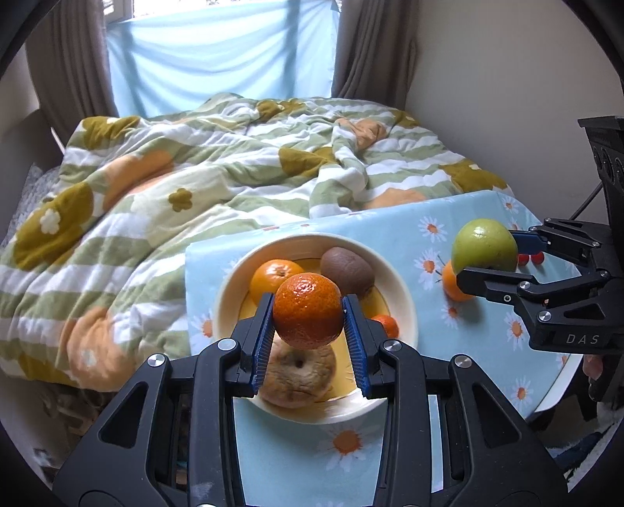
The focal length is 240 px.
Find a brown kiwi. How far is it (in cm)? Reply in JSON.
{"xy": [346, 267], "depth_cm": 24.2}
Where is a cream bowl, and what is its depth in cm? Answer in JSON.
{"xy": [403, 300], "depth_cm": 23.5}
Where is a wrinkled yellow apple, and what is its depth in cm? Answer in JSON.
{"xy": [300, 380], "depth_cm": 15.2}
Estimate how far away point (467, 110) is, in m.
0.850
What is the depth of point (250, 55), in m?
1.029
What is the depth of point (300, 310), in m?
0.098
